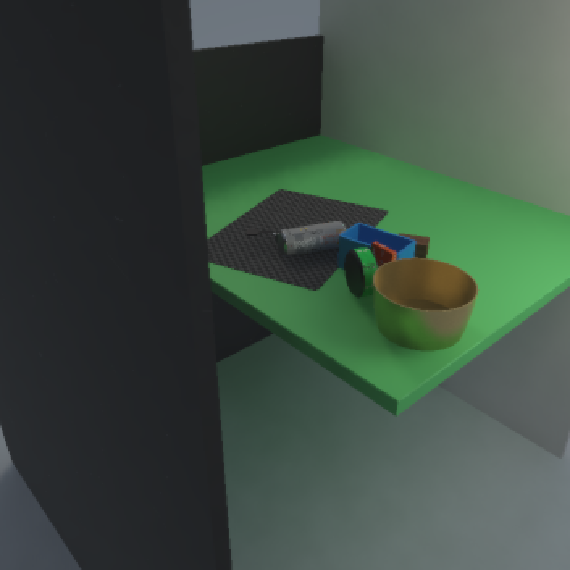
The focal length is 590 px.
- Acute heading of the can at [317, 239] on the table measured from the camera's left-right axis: 21°
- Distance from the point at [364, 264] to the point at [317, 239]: 185 millimetres
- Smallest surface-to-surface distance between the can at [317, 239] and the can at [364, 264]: 110 millimetres
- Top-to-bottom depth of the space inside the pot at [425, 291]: 75 millimetres
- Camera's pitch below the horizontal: 31°
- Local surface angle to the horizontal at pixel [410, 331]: 81°
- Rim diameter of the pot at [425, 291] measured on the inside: 159 millimetres
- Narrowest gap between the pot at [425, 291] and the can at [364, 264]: 8 millimetres
